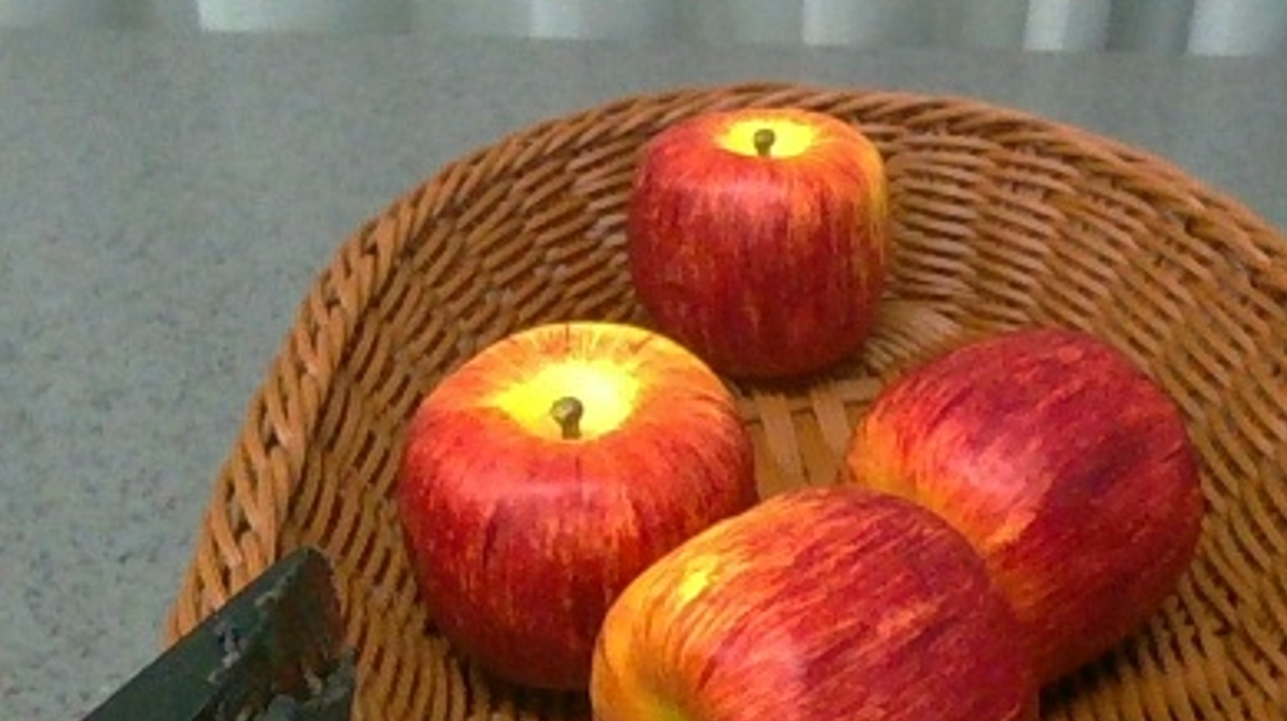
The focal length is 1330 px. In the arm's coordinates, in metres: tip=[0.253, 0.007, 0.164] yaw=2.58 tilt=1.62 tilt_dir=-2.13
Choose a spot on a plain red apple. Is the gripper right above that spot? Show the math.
Plain red apple: pixel (1037, 487)
Where the gripper would land: below the picture
Offset right in the picture ≈ 0.044 m
Offset up in the picture ≈ 0.115 m
Picture right, in the arm's axes = (cos(yaw), sin(yaw)) = (cos(2.58), sin(2.58)) = (-0.846, 0.533)
Picture up, in the arm's axes = (-sin(yaw), cos(yaw)) = (-0.533, -0.846)
Move = offset right × picture right + offset up × picture up = 0.044 × (-0.846, 0.533) + 0.115 × (-0.533, -0.846) = (-0.099, -0.074) m
New position = tip + move = (0.253, 0.007) + (-0.099, -0.074) = (0.154, -0.067) m
Distance to move = √((-0.099)² + (-0.074)²) = 0.124 m
Lined up (within 0.02 m)? 0.124 ≥ 0.02, so no
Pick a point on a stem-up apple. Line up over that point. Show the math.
Stem-up apple: pixel (570, 494)
Where the gripper would land: below the picture
Offset right in the picture ≈ -0.040 m
Offset up in the picture ≈ 0.112 m
Picture right, in the arm's axes = (cos(yaw), sin(yaw)) = (cos(2.58), sin(2.58)) = (-0.846, 0.533)
Picture up, in the arm's axes = (-sin(yaw), cos(yaw)) = (-0.533, -0.846)
Move = offset right × picture right + offset up × picture up = -0.040 × (-0.846, 0.533) + 0.112 × (-0.533, -0.846) = (-0.026, -0.116) m
New position = tip + move = (0.253, 0.007) + (-0.026, -0.116) = (0.227, -0.109) m
Distance to move = √((-0.026)² + (-0.116)²) = 0.119 m
Lined up before moving (within 0.02 m)? 0.119 ≥ 0.02, so no
